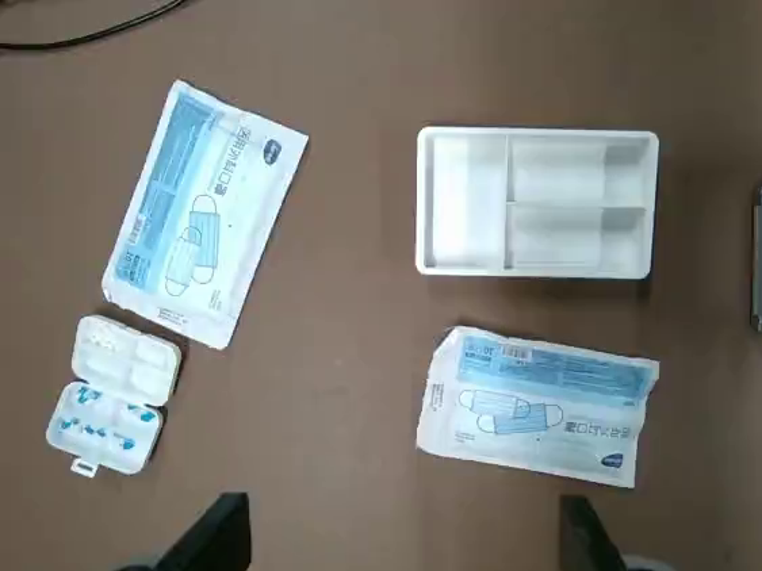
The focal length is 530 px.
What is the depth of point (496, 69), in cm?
53.5
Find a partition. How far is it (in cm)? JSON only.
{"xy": [538, 203], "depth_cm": 54.6}
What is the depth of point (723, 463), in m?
0.58
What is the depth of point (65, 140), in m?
0.55
